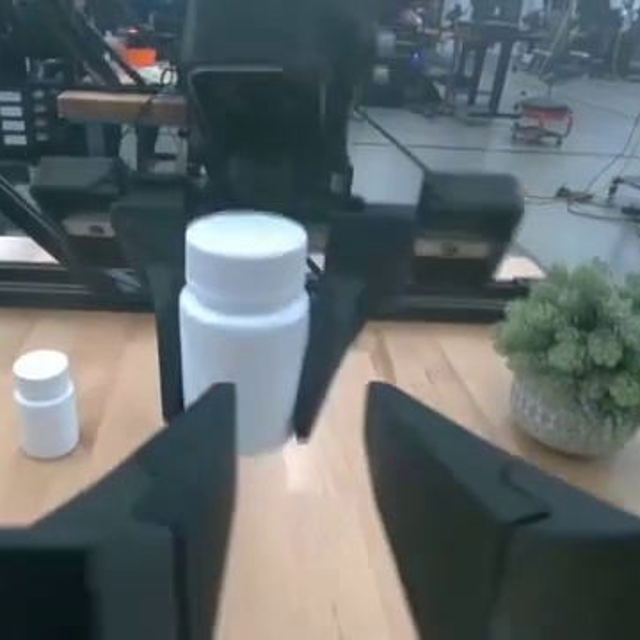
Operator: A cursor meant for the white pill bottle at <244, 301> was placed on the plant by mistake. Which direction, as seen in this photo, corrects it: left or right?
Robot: Left
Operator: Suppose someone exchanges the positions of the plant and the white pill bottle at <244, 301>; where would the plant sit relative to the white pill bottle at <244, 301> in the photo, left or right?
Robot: Left
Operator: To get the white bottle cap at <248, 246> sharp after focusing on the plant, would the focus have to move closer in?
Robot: Yes
